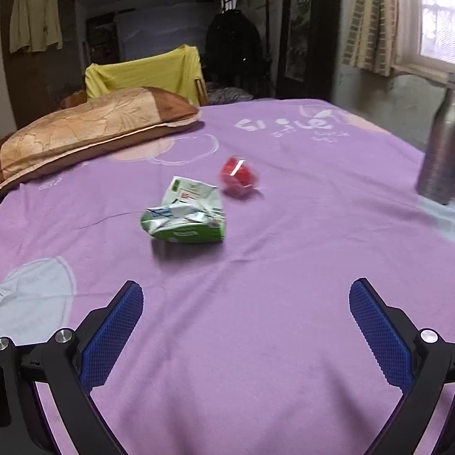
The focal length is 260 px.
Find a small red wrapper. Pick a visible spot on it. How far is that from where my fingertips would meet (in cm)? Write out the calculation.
Where the fingertips would meet: pixel (246, 278), depth ~ 13.1 cm
Small red wrapper: pixel (239, 177), depth ~ 33.3 cm
Forward = object depth - fingertip depth = 33.3 - 13.1 = 20.2 cm
Right of the fingertips ~ -1.0 cm
Down from the fingertips ~ -8.0 cm
Straight-line distance = sqrt(forward**2 + right**2 + down**2) = sqrt(20.2**2 + (-1.0)**2 + (-8.0)**2) = 21.7 cm
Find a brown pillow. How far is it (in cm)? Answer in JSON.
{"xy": [89, 132], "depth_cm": 46.4}
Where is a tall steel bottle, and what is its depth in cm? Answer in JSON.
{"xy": [443, 140], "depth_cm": 28.9}
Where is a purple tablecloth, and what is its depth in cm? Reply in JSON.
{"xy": [267, 318], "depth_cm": 20.6}
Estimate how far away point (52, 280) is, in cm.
22.5
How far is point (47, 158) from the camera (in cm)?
41.8
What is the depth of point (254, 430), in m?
0.127
